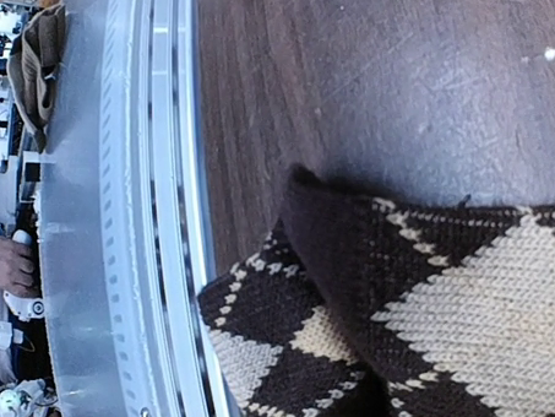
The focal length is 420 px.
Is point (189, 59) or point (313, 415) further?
point (189, 59)

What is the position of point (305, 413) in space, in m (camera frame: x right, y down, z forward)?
(0.005, 0.041, 0.076)

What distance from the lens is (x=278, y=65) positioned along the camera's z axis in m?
0.119

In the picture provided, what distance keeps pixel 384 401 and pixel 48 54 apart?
21.36 inches

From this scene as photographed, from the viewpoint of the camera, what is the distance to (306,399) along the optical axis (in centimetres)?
7.7

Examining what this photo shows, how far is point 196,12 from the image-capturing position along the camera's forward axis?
165mm

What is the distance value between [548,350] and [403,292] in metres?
0.027

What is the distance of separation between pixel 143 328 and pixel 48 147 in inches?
16.12

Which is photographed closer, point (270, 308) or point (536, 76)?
point (536, 76)

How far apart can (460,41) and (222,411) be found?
141mm

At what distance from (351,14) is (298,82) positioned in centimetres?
2.4

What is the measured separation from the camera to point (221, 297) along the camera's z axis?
9.6cm

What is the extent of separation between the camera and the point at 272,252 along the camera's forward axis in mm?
90

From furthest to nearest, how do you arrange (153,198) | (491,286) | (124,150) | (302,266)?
(124,150) > (153,198) > (302,266) > (491,286)

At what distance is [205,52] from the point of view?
156 mm

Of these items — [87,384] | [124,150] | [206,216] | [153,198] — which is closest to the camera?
[206,216]

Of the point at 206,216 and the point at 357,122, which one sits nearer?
the point at 357,122

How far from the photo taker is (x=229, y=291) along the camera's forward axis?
0.309ft

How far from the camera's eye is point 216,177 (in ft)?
0.471

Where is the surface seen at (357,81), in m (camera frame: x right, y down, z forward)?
(0.018, -0.030, 0.095)

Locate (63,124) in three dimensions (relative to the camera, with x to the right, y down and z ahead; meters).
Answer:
(-0.235, -0.093, 0.408)

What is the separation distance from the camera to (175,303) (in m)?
0.167

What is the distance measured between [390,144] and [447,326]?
0.136 ft
